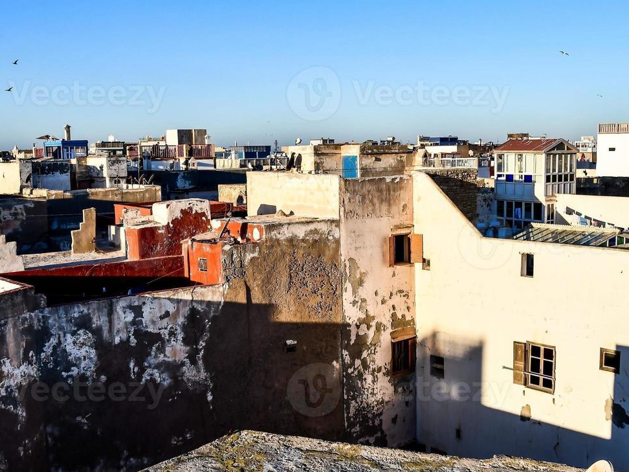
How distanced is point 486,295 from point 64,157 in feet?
151

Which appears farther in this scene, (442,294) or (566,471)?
(442,294)

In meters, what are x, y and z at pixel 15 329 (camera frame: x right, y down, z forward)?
(-4.82, 1.51, 11.74)

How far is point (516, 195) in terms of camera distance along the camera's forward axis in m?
21.3

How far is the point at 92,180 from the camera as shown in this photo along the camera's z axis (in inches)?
1642

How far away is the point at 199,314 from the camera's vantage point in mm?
14940

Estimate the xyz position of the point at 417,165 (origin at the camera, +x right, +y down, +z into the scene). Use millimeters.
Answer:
(3660, -2509, 25228)

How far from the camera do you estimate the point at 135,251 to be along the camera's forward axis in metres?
18.5

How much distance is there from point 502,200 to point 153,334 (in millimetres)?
12128

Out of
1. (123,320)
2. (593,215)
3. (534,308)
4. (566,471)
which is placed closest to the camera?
(566,471)

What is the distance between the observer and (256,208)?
21333mm

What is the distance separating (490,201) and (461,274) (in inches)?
179

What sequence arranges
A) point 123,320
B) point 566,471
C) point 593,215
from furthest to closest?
point 593,215 → point 123,320 → point 566,471

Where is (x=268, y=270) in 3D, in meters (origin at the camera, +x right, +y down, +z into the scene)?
(-1.05, 0.80, 16.34)

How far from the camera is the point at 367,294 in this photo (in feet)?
60.6

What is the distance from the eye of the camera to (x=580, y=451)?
15.6m

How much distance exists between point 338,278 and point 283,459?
1027 centimetres

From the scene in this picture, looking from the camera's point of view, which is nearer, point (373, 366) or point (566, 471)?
point (566, 471)

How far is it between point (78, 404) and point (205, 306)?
10.5ft

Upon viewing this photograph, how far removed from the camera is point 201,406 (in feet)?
49.4

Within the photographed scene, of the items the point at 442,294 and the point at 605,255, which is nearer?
the point at 605,255

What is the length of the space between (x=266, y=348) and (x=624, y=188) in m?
14.9

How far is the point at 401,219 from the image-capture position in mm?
19046
